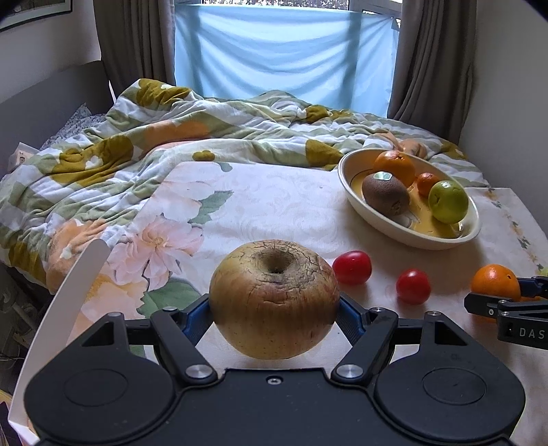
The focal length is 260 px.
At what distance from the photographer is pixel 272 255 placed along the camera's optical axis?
12.7 cm

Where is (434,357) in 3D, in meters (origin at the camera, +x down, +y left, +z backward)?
(0.035, -0.048, -0.059)

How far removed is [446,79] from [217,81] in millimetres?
1323

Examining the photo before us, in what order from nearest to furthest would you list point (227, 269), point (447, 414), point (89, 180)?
point (447, 414) → point (227, 269) → point (89, 180)

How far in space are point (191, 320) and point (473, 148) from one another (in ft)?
4.79

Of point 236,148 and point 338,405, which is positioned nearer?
point 338,405

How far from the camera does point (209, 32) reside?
1.07m

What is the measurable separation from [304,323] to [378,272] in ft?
0.47

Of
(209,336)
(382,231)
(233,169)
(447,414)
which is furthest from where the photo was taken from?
(233,169)

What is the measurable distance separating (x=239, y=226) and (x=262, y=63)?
1.37 metres

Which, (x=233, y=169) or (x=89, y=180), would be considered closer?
(x=233, y=169)

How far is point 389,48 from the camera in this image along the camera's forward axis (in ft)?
3.44

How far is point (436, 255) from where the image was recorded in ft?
0.78

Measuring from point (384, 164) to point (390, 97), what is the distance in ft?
4.18

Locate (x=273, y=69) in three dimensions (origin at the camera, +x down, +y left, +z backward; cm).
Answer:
(-96.9, 0.7, -122.8)

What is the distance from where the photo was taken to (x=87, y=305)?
177mm

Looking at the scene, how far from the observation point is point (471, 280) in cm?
21.3

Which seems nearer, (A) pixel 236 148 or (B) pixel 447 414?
(B) pixel 447 414

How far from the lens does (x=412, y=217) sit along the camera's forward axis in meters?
0.27

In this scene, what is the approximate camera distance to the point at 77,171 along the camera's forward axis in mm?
642

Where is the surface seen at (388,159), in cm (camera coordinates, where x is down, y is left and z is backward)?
(-10.0, -14.2, -28.6)

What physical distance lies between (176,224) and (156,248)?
0.04 meters

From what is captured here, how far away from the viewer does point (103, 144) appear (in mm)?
709
